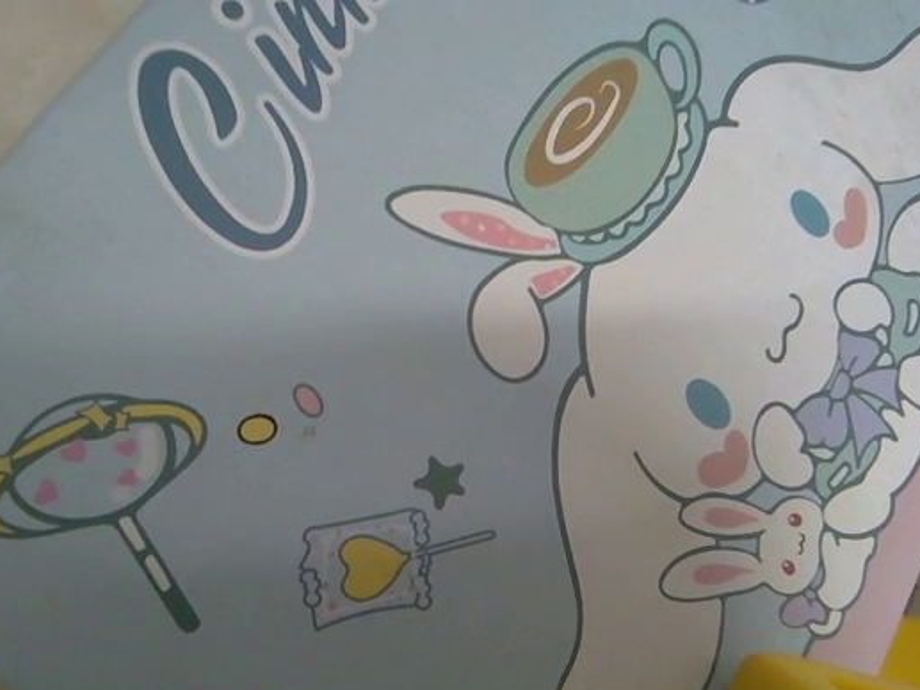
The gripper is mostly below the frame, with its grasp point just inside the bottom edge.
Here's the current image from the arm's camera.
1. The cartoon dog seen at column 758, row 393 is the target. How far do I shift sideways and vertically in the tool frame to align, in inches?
Move the gripper 1.9 in to the right and 1.4 in up.
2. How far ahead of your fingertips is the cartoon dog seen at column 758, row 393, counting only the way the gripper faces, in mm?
It's 19 mm.
